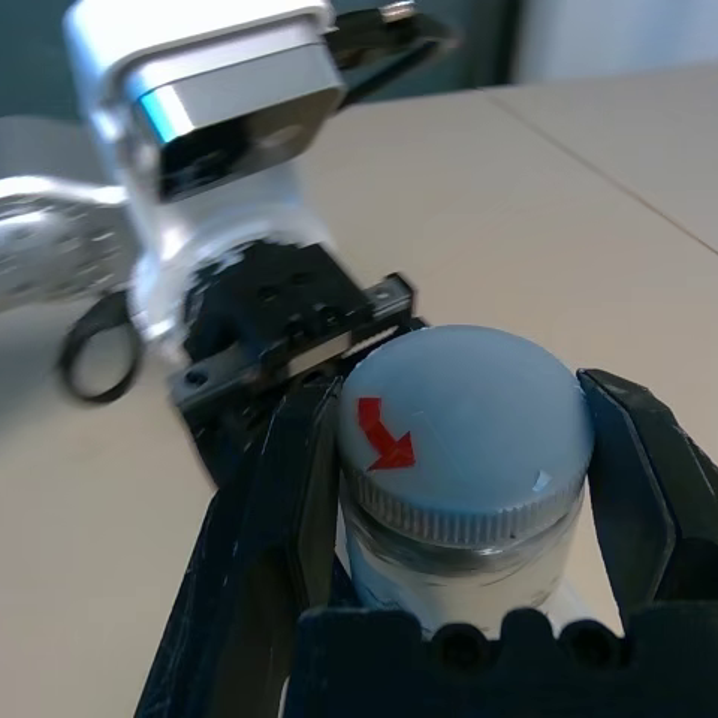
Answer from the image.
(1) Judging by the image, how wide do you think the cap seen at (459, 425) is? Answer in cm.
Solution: ~4.8 cm
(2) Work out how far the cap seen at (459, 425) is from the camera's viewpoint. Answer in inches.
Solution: ~4.4 in
